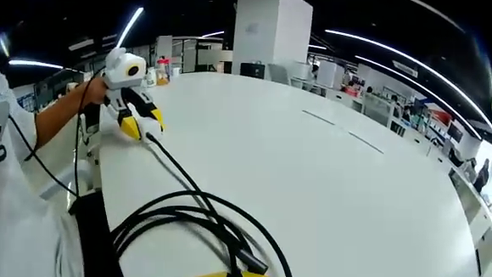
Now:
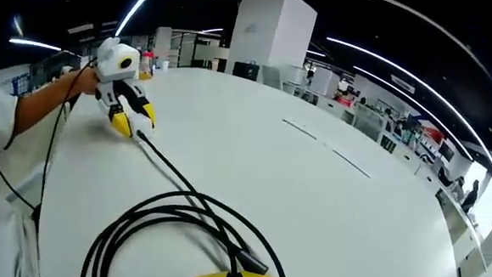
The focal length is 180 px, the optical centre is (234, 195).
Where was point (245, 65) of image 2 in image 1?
[251, 65]
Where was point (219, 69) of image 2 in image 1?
[225, 71]
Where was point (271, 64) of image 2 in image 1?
[276, 61]
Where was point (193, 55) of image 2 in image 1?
[197, 60]
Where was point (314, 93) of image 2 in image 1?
[321, 86]
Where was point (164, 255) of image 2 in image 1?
[246, 203]
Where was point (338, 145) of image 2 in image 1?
[353, 129]
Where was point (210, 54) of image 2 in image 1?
[214, 58]
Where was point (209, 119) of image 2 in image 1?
[242, 112]
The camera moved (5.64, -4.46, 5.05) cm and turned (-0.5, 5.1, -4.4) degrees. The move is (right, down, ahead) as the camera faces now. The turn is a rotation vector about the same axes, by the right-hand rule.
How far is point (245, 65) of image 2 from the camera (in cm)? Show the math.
Match in image 1: (251, 65)
Lens distortion: too large to triangulate
Depth ≈ 233.6 cm
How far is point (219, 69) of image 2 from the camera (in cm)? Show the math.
Match in image 1: (225, 71)
Lens distortion: too large to triangulate
Depth ≈ 322.8 cm
